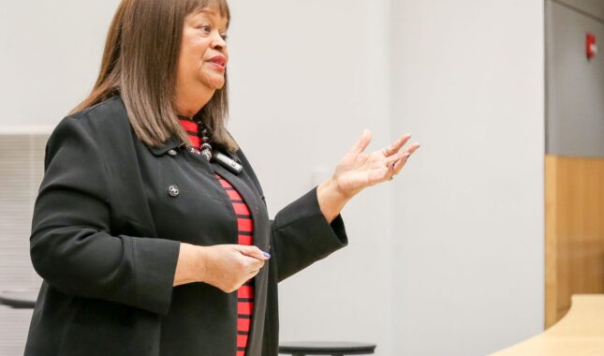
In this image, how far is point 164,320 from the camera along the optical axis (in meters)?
1.92

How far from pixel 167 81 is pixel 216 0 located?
186 mm

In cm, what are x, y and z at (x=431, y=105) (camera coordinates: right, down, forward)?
(66, -37, 589)

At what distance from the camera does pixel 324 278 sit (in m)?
5.76

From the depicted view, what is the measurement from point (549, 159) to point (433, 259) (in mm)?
767

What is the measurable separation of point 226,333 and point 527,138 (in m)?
4.07

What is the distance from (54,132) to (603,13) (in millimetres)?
5571

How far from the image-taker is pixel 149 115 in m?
1.98

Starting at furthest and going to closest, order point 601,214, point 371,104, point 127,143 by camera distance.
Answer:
point 601,214 → point 371,104 → point 127,143

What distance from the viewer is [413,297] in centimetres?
588

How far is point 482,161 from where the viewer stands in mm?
5844

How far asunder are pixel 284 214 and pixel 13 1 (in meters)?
4.14

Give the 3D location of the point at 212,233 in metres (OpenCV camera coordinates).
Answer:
(-0.16, 0.10, 1.97)

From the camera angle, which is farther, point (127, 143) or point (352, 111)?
point (352, 111)

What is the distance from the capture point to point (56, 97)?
596 centimetres

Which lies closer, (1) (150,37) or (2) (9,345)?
(1) (150,37)

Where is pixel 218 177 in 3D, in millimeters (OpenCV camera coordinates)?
(-153, -1, 2079)

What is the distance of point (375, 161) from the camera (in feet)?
7.75

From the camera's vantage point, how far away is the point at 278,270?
2274mm

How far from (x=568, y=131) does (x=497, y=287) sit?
98 cm

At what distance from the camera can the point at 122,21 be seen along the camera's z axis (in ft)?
6.73

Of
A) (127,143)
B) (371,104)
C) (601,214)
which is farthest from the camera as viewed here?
(601,214)

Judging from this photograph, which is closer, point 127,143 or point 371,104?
point 127,143
